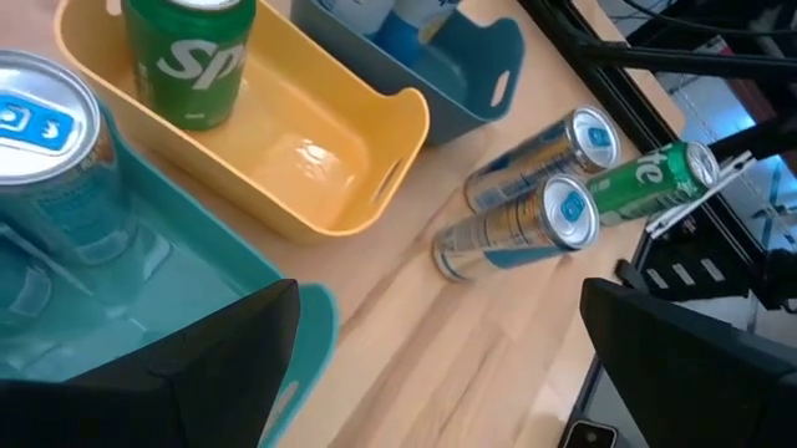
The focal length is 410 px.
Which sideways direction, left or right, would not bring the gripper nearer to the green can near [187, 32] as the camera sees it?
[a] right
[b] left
[a]
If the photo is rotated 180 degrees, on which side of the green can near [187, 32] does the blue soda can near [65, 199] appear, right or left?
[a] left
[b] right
[b]
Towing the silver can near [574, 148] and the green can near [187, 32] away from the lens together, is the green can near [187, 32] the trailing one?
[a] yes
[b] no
[a]
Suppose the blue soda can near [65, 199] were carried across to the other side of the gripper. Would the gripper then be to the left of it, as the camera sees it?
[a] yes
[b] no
[a]
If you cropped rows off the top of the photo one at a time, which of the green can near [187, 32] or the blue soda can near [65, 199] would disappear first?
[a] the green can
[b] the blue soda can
[a]
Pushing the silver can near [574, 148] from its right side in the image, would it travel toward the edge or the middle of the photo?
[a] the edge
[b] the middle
[b]
